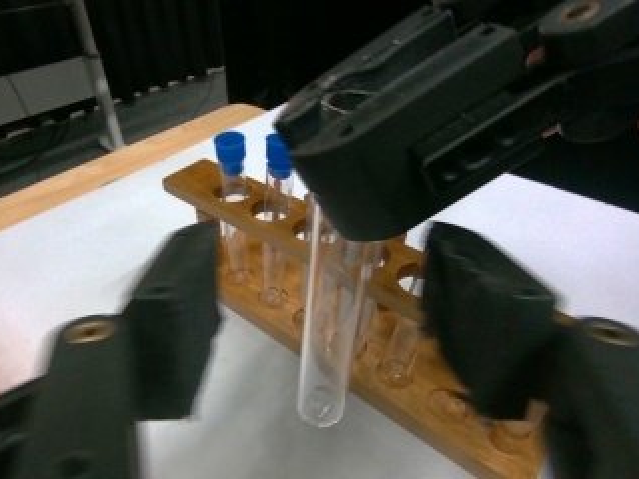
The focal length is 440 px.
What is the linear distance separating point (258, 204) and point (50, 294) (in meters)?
0.178

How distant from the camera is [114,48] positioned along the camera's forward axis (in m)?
2.009

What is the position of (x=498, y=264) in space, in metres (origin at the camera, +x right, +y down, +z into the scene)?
(0.033, 0.005, 0.083)

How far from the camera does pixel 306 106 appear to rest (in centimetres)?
9.2

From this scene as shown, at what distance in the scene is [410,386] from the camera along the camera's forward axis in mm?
235

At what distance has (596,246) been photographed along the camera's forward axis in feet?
1.166

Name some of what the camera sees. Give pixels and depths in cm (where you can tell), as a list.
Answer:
- wooden rack (460, 420): 22.1 cm
- glass test tube (328, 330)

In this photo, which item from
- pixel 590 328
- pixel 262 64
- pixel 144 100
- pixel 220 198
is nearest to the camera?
pixel 590 328

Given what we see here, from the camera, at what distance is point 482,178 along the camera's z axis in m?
0.080

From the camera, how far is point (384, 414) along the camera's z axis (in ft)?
0.777

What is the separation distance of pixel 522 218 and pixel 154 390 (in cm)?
36.8

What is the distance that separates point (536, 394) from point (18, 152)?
7.150 ft

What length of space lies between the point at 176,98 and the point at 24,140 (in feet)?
2.488

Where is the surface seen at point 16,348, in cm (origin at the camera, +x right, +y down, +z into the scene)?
(-19.3, 7.0, 25.9)

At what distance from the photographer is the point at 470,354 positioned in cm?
8.2

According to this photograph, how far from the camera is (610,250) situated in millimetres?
353

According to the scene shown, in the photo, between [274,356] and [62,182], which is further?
[62,182]

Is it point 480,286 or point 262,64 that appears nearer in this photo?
point 480,286
